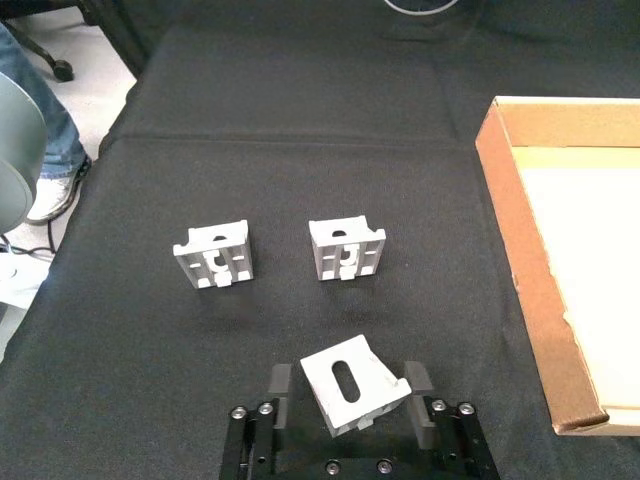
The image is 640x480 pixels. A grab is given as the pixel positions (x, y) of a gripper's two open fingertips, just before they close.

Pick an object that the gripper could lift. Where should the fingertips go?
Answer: [[176, 282], [263, 265]]

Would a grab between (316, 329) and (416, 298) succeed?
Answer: No

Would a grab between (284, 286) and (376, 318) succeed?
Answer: No

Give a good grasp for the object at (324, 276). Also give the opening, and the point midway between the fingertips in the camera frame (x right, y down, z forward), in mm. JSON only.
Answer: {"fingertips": [[298, 283], [392, 252]], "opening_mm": 57, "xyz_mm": [16, 15, 223]}

